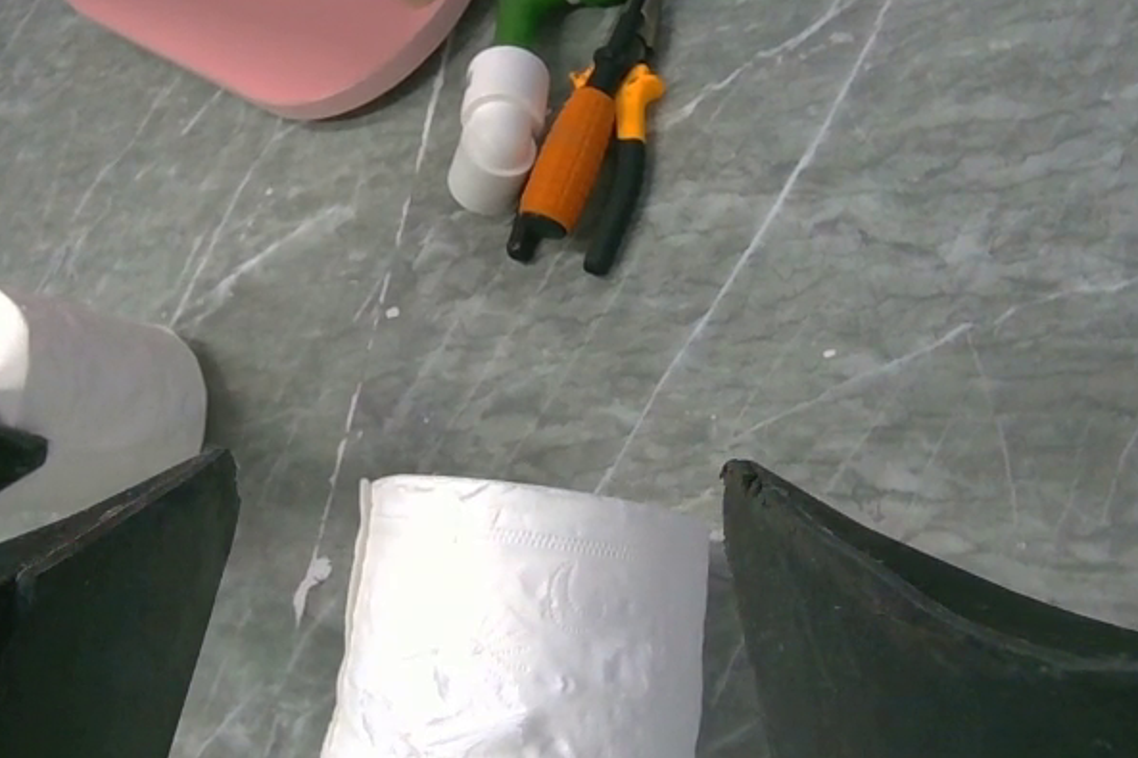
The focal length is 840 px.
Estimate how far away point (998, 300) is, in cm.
28.6
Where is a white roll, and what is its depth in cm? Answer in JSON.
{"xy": [521, 682], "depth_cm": 21.6}
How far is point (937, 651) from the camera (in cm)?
7.4
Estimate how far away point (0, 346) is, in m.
0.36
